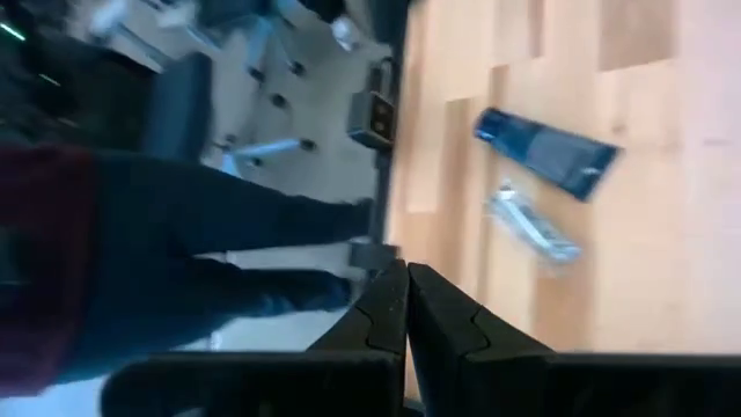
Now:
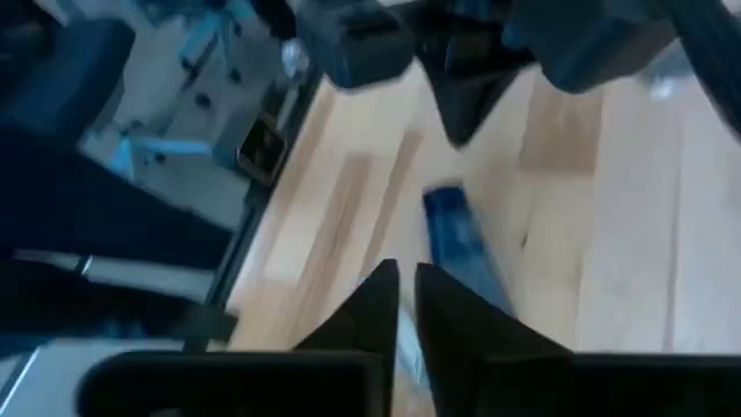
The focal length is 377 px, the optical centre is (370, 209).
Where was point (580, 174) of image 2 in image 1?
[663, 58]
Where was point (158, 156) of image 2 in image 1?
[256, 162]
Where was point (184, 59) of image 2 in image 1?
[251, 68]
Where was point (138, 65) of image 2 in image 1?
[216, 86]
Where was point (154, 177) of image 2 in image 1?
[258, 180]
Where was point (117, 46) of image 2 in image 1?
[202, 76]
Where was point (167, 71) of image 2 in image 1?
[240, 83]
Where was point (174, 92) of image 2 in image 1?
[251, 100]
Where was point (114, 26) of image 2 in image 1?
[197, 58]
